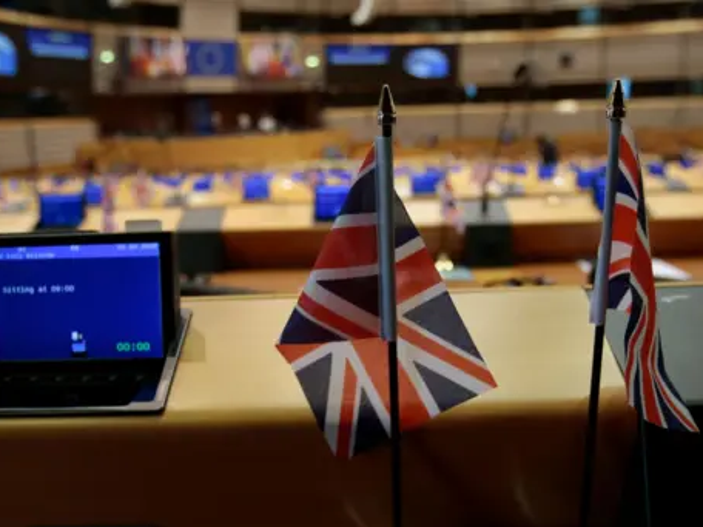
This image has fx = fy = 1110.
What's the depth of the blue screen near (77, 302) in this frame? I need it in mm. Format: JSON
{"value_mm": 928}
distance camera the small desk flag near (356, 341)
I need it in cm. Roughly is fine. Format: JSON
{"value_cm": 83}
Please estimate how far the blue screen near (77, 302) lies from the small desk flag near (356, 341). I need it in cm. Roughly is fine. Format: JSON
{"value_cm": 26}
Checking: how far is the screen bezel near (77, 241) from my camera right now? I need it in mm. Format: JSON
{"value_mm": 925}
